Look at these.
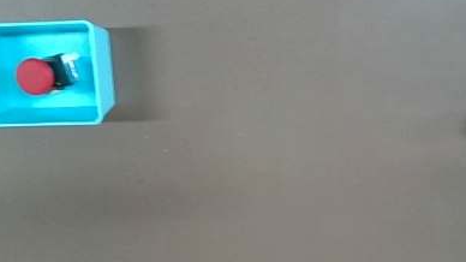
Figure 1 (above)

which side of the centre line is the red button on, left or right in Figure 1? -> Left
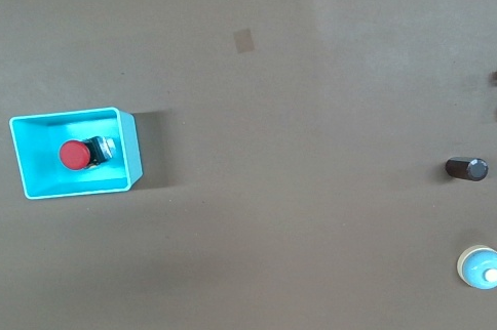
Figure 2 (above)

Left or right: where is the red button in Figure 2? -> Left
